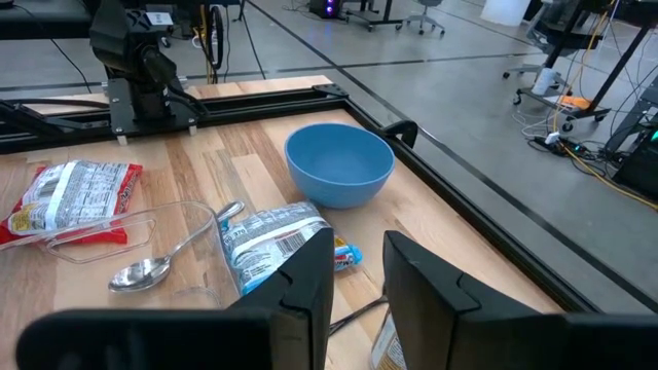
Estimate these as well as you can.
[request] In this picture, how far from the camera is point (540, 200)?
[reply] 2.12 metres.
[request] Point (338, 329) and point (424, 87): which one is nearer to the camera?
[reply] Point (338, 329).
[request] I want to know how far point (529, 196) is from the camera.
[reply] 2.13 metres.
